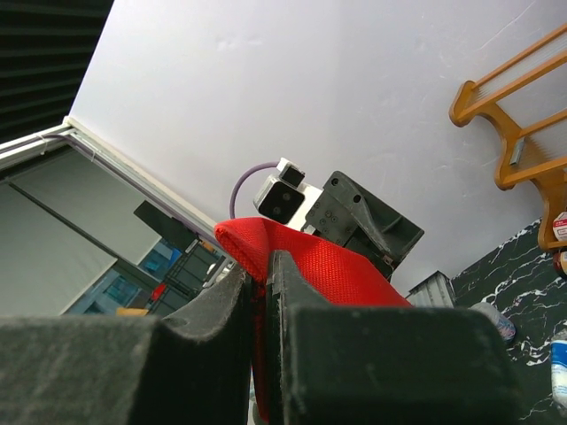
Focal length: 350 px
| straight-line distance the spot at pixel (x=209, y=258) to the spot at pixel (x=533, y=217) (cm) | 260.2 |
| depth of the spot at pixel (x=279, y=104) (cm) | 73.5 |
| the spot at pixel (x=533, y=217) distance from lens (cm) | 72.5 |
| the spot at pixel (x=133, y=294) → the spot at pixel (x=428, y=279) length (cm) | 340.5 |
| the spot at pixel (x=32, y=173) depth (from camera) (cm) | 365.9 |
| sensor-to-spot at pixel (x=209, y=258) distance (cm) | 301.9 |
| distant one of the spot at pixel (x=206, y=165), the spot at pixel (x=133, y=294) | spot at pixel (x=133, y=294) |
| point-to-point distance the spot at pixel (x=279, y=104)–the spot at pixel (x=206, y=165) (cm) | 23.3 |
